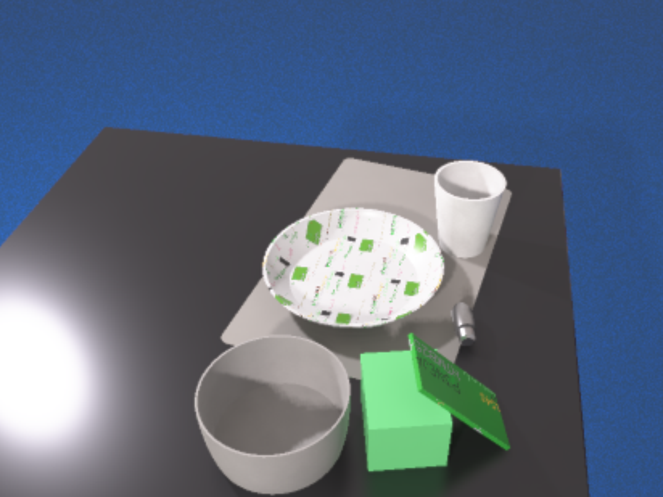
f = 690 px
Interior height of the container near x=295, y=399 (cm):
5 cm
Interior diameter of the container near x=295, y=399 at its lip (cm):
12 cm
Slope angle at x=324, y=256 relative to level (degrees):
0°
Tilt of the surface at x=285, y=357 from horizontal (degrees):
86°
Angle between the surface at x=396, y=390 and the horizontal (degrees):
0°
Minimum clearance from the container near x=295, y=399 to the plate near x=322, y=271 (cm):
5 cm
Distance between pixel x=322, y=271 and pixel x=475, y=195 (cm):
19 cm
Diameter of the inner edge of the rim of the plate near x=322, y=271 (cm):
18 cm
